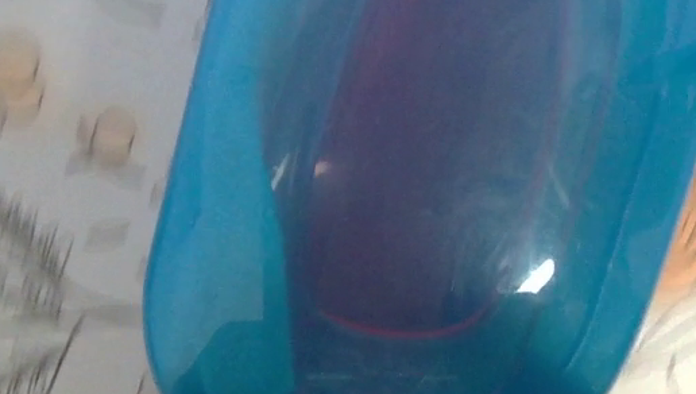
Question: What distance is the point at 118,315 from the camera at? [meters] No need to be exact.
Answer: Looks like 0.10 meters.

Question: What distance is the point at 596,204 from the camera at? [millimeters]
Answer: Depth: 93 millimeters.

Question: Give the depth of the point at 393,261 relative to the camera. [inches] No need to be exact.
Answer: It's roughly 4 inches from the lens.

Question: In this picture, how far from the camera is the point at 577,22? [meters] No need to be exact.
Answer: 0.09 meters from the camera.

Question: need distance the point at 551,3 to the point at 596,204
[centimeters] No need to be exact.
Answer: About 3 centimeters apart.

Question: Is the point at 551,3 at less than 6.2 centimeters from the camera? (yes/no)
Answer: No

